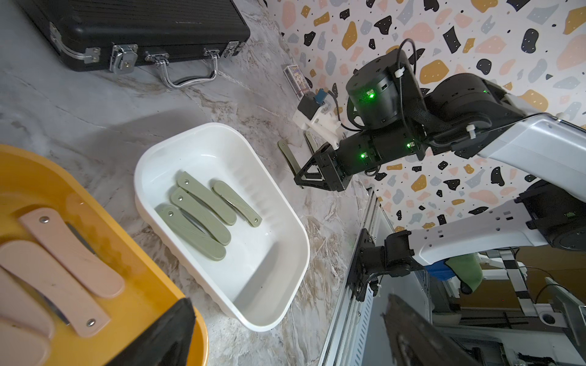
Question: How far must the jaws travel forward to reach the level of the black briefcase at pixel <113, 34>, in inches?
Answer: 8 in

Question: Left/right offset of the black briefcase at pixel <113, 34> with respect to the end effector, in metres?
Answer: left by 0.19 m

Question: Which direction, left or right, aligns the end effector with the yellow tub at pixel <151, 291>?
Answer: left

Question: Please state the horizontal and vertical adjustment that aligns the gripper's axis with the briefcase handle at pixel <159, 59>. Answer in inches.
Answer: left by 7 in; up by 4 in

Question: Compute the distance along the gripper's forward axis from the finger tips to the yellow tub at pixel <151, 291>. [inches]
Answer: 3 in

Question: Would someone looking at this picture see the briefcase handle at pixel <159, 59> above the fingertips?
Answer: yes

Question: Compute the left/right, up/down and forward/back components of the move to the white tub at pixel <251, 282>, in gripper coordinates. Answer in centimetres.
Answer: left by 6 cm; down by 17 cm; forward by 16 cm

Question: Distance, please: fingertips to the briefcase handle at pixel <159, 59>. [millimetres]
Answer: 339 mm

